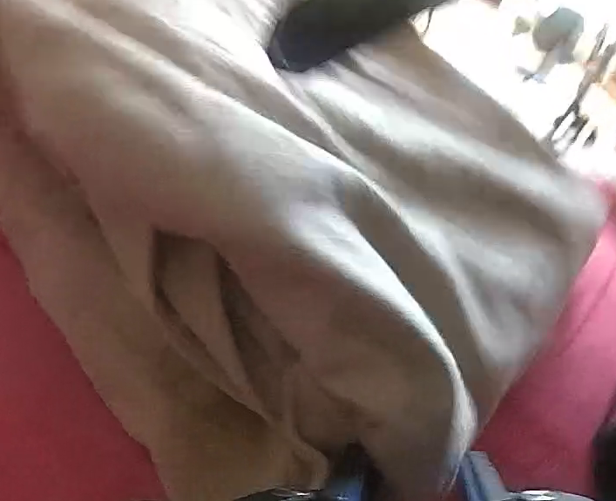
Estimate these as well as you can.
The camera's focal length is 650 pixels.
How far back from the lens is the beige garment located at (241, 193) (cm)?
13.8
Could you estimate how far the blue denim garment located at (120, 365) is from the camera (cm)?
Not found
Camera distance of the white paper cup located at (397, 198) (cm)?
Not in this picture
